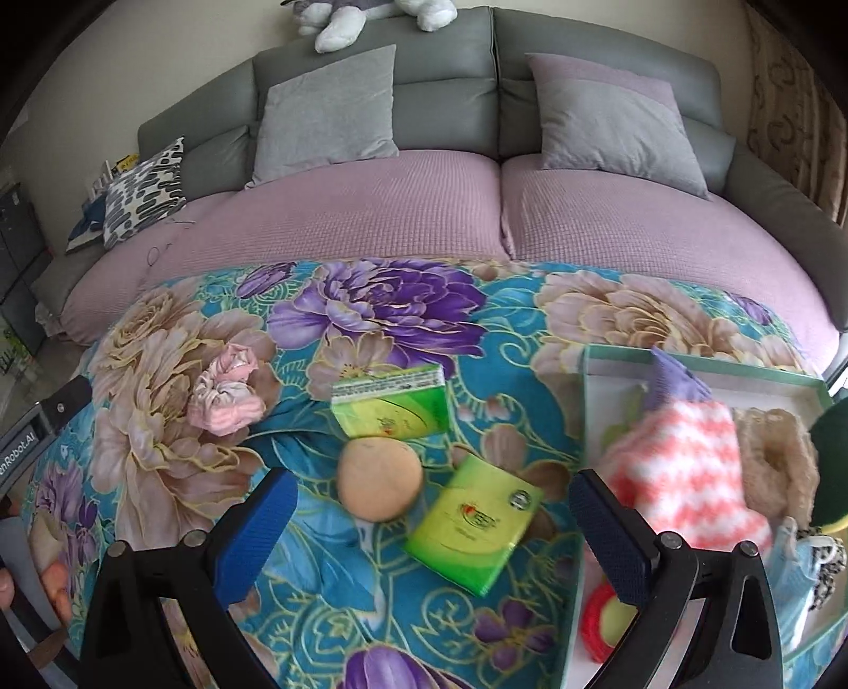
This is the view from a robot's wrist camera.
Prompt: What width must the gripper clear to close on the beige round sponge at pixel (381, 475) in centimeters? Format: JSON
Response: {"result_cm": 4.8}

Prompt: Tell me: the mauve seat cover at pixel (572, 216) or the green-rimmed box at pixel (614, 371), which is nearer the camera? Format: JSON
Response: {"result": "green-rimmed box"}

